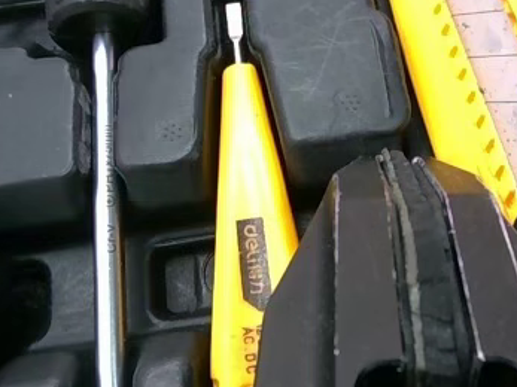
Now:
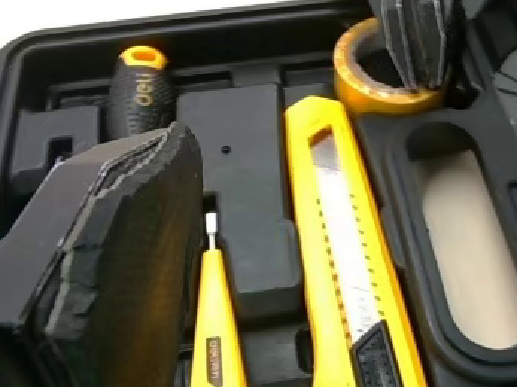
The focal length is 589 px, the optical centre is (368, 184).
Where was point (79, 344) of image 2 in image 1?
on the gripper
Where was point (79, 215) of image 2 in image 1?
moved
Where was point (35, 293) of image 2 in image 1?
on the gripper
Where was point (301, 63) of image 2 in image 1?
out of view
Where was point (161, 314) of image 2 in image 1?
on the gripper
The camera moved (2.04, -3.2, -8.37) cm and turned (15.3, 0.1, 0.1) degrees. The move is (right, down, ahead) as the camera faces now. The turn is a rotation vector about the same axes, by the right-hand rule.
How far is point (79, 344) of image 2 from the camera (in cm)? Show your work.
Same point in image 1: it moves with the camera, so can't triangulate
Depth by eye ≈ 5.6 cm
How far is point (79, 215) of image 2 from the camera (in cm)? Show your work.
Same point in image 1: it moved, so can't triangulate
Depth by eye ≈ 6.3 cm
